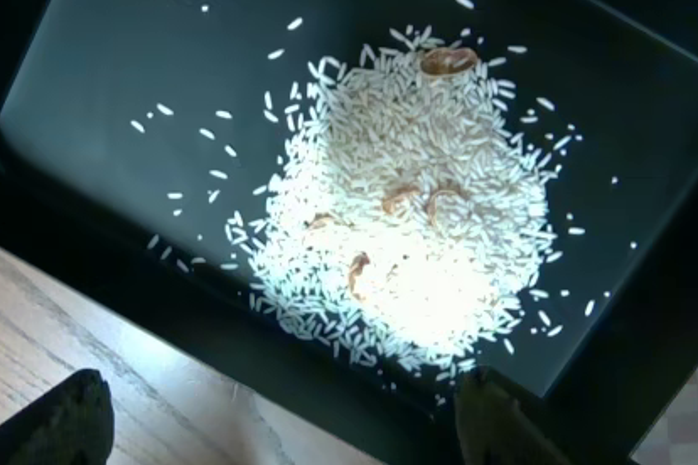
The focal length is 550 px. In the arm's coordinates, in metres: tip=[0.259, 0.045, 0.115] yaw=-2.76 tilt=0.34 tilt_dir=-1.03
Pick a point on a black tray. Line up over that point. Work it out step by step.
Black tray: pixel (663, 39)
Where the gripper would land: (294, 250)
Offset right in the picture: about 0.132 m
Offset up in the picture: about 0.082 m
Picture right, in the arm's axes = (cos(yaw), sin(yaw)) = (cos(-2.76), sin(-2.76)) = (-0.928, -0.372)
Picture up, in the arm's axes = (-sin(yaw), cos(yaw)) = (0.372, -0.928)
Move = offset right * picture right + offset up * picture up = 0.132 * (-0.928, -0.372) + 0.082 * (0.372, -0.928) = (-0.092, -0.125) m
Target = tip + move = (0.259, 0.045) + (-0.092, -0.125) = (0.167, -0.080) m
Length of the move = sqrt((-0.092)^2 + (-0.125)^2) = 0.155 m
Lined up to begin with (within 0.02 m)? 0.155 >= 0.02, so no
